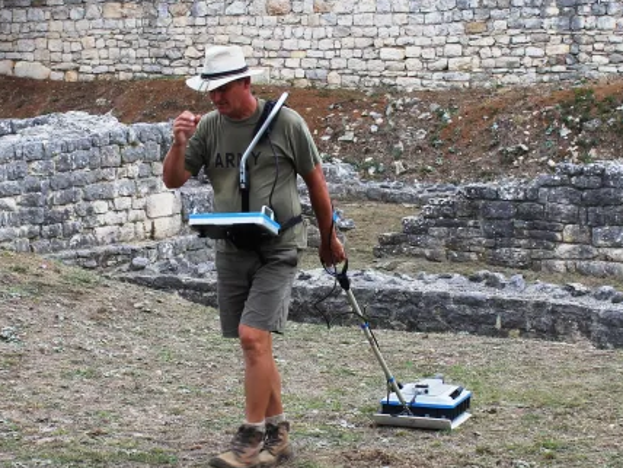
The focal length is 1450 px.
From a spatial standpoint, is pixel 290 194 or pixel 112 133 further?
pixel 112 133

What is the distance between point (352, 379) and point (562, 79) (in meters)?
15.1

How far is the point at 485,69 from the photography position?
23.0 meters

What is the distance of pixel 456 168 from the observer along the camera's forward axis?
68.1ft

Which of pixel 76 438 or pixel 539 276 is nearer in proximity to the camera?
pixel 76 438

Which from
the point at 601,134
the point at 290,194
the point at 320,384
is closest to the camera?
the point at 290,194

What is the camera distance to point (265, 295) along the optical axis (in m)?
6.06

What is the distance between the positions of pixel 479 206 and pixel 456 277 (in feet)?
10.6

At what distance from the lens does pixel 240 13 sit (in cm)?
2508

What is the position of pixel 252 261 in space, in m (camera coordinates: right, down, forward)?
(-0.25, 0.12, 6.16)

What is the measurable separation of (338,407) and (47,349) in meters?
2.16

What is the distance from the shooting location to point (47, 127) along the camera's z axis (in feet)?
45.6

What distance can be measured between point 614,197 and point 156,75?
45.5ft

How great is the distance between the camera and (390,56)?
77.6 ft

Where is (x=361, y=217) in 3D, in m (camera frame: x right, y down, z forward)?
(0.59, -0.19, 16.92)

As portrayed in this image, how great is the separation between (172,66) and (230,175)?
19944 mm

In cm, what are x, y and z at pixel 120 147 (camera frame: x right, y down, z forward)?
(-175, -78, 1323)

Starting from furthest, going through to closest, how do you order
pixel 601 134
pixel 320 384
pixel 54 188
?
pixel 601 134 → pixel 54 188 → pixel 320 384

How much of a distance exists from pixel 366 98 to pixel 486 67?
77.7 inches

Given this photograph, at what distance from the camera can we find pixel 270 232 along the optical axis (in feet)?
19.7

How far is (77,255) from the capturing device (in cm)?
1235

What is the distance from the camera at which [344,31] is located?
24.0 meters
